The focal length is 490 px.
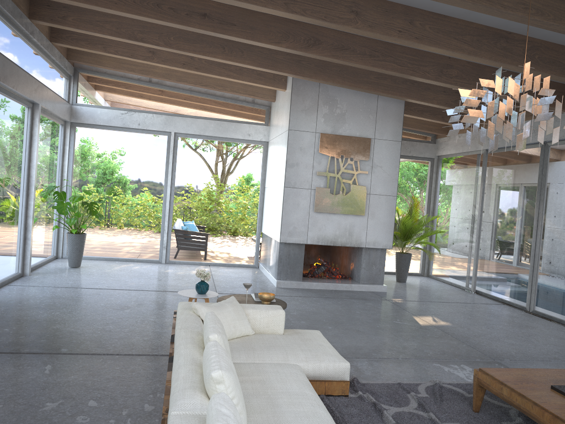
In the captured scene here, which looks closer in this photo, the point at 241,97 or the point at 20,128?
the point at 20,128

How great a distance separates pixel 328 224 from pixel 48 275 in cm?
463

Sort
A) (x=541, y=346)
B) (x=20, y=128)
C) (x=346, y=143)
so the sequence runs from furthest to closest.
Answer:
1. (x=346, y=143)
2. (x=20, y=128)
3. (x=541, y=346)

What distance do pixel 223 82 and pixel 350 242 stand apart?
13.1 ft

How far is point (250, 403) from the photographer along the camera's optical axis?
2.87 metres

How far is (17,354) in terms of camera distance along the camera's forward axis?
428 cm

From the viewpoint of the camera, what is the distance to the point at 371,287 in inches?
341

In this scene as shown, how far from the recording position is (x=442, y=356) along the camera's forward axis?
16.9 ft

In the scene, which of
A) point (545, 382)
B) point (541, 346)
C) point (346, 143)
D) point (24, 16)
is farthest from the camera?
point (346, 143)

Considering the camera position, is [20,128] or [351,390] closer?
[351,390]

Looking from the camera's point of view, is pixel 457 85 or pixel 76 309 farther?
pixel 457 85

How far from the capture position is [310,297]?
7.68 m

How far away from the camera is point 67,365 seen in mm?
4088

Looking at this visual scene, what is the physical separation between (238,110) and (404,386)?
732cm

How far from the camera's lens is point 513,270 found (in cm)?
837

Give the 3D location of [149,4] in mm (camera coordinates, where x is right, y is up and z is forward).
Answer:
(-1645, 2557, 6040)

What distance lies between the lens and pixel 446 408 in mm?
3792

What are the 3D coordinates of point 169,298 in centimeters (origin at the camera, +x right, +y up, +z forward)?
(-158, -121, 683)

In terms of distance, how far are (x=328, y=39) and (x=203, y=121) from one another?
421cm

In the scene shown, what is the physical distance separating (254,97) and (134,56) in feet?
8.13

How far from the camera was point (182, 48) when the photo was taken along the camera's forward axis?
7277 millimetres

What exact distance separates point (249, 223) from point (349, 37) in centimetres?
488

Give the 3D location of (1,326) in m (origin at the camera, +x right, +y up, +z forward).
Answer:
(-2.87, -1.17, 5.01)
